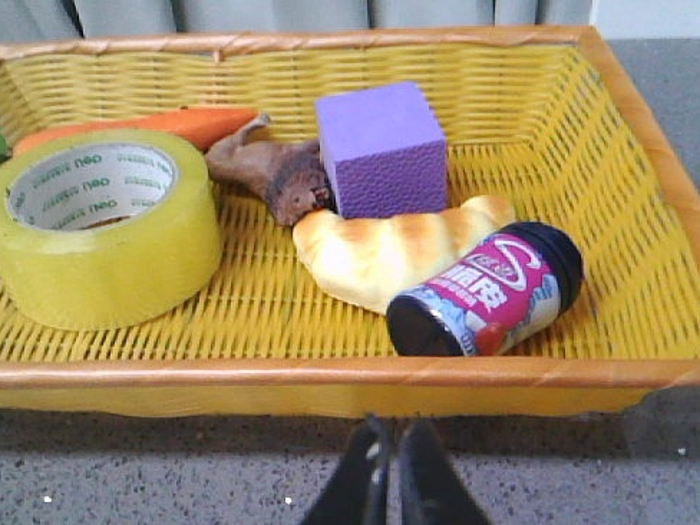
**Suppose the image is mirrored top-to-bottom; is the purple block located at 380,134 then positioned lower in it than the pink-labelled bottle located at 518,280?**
yes

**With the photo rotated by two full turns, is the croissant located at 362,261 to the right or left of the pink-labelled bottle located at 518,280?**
left

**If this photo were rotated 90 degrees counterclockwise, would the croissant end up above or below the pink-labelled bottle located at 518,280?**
below

